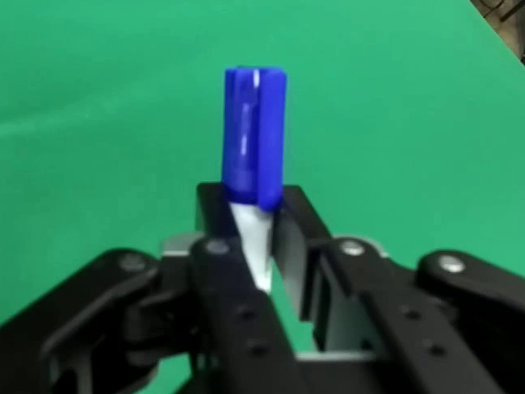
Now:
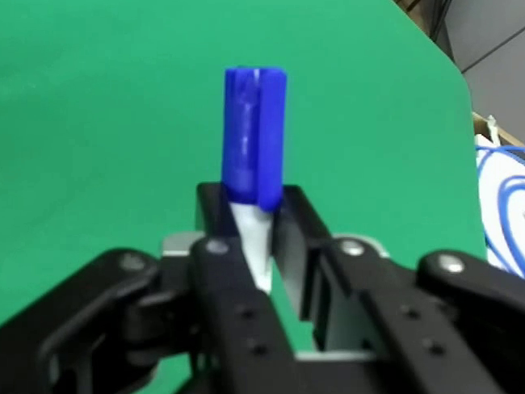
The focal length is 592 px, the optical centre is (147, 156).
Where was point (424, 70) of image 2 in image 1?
[521, 110]
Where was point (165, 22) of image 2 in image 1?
[236, 47]
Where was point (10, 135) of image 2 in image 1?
[57, 171]
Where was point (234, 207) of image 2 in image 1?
on the gripper
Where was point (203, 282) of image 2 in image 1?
on the gripper
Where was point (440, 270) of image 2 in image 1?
on the gripper
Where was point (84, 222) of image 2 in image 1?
hidden
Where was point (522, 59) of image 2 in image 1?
out of view
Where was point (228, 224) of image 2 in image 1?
on the gripper
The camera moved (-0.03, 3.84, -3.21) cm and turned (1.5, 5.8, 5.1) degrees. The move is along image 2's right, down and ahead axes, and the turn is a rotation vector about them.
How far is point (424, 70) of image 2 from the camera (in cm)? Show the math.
In image 1: (521, 110)
Lens distortion: small
With the camera's turn undone = (521, 110) rotated by (-1.5, -5.8, -5.1) degrees = (437, 99)
Parallax in y = 99 - 70 = 29 px
Pixels from centre = 99 - 156 = -57 px
Depth = (focal length * move down - pixels from centre * move ahead) / parallax = (592 * 3.84 - (-57) * (-3.21)) / 29 = (2273.28 - 182.97) / 29 = 2090.31 / 29 = 72.1 cm
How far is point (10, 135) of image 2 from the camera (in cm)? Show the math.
In image 1: (57, 171)
Lens distortion: small
With the camera's turn undone = (57, 171) rotated by (-1.5, -5.8, -5.1) degrees = (-3, 198)
Parallax in y = 198 - 135 = 63 px
Pixels from centre = 198 - 156 = 42 px
Depth = (focal length * move down - pixels from centre * move ahead) / parallax = (592 * 3.84 - 42 * (-3.21)) / 63 = (2273.28 - (-134.82)) / 63 = 2408.1 / 63 = 38.2 cm
